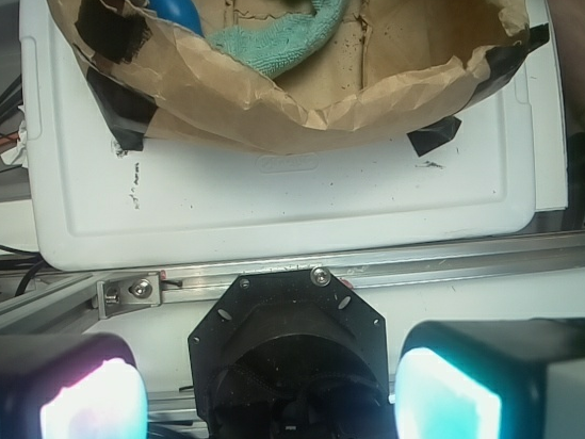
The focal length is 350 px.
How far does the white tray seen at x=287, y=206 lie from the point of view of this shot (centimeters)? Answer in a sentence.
The camera sees the white tray seen at x=287, y=206 at a depth of 28.0 centimeters.
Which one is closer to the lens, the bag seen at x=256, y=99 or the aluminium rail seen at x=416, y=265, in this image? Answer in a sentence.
Between the bag seen at x=256, y=99 and the aluminium rail seen at x=416, y=265, the one more in the foreground is the bag.
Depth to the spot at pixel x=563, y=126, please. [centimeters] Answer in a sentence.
The range from the camera to the spot at pixel x=563, y=126 is 30.4 centimeters.
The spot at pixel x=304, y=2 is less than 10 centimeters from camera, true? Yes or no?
No
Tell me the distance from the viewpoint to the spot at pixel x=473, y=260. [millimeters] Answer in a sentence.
Along the camera's viewing axis, the spot at pixel x=473, y=260 is 294 millimeters out.
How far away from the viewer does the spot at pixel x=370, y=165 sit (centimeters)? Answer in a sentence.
Looking through the camera, the spot at pixel x=370, y=165 is about 28.4 centimeters away.
